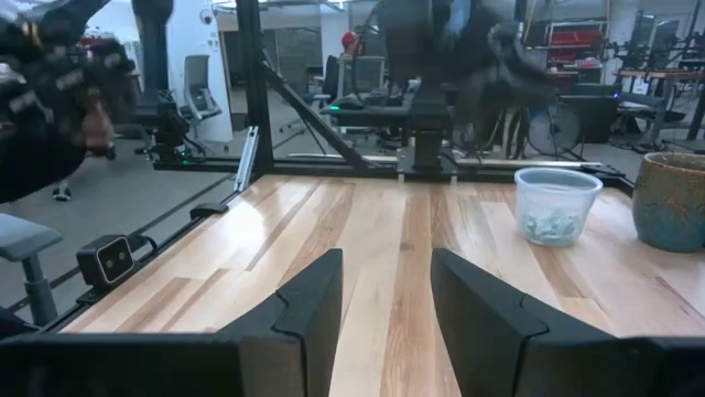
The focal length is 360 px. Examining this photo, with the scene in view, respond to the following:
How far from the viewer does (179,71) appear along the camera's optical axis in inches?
139.30

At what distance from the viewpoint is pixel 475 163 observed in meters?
0.771

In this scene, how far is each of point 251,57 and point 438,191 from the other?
46.0 centimetres

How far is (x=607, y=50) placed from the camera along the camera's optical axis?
3.506 metres

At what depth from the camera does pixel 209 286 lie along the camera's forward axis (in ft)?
1.371

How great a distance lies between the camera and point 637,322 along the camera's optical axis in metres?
0.348

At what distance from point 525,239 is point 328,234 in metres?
0.285

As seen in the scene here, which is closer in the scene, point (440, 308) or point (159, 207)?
point (440, 308)

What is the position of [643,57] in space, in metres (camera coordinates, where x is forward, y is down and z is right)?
(3.481, -1.395, 2.861)

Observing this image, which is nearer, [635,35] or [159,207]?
[159,207]

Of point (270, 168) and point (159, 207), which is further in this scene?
point (159, 207)

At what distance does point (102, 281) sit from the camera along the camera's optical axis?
1.322 ft

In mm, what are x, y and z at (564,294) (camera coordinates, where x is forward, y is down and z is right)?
(391, 104, 233)

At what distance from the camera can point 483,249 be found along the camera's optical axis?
0.485 m

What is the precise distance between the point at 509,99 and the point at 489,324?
1.366 feet

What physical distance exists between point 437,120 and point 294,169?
0.328 metres

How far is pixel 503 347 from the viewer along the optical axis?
65mm
